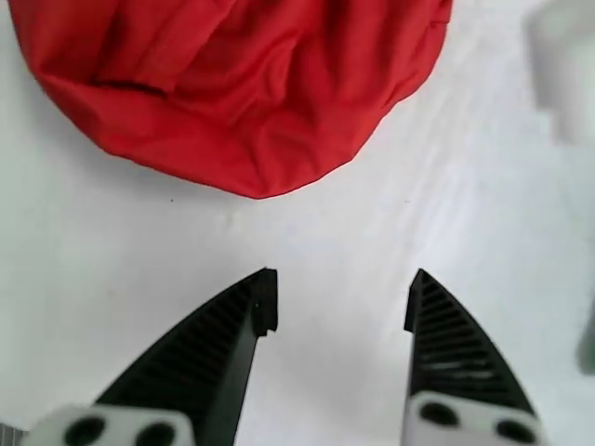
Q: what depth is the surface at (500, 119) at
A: 19.2 centimeters
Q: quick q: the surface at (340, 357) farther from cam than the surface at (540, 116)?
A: yes
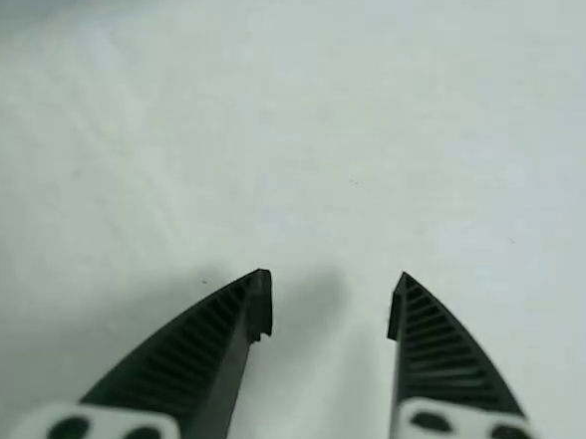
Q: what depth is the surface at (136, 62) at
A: 14.5 centimeters
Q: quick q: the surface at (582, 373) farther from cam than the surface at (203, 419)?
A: yes
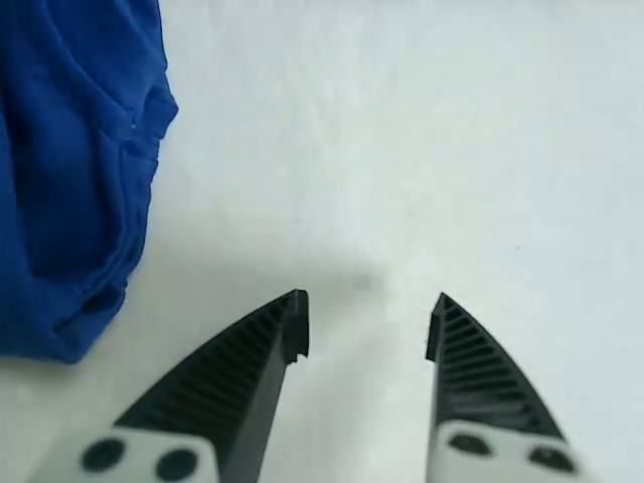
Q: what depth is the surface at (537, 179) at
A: 15.2 centimeters
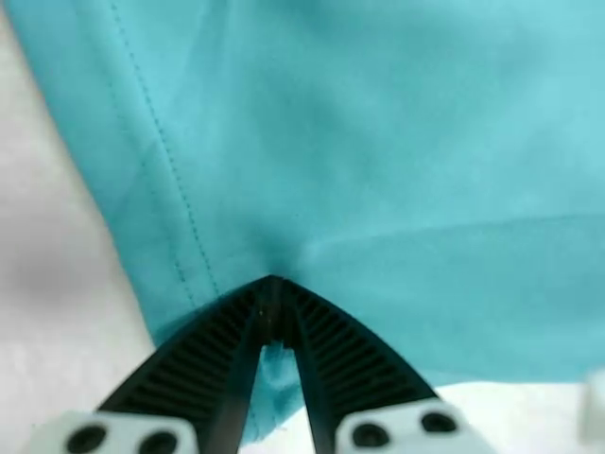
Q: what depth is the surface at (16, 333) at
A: 11.5 centimeters
